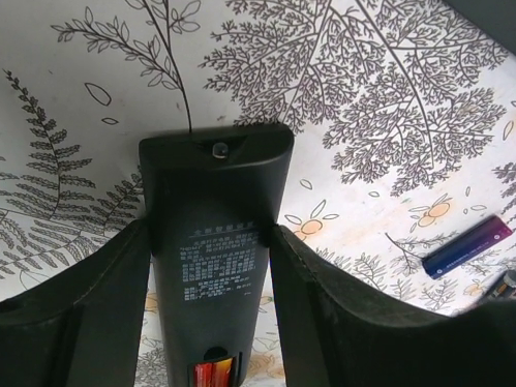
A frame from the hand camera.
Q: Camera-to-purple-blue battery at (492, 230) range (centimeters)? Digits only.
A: 19.0
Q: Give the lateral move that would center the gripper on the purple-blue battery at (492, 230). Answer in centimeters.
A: right: 13.3
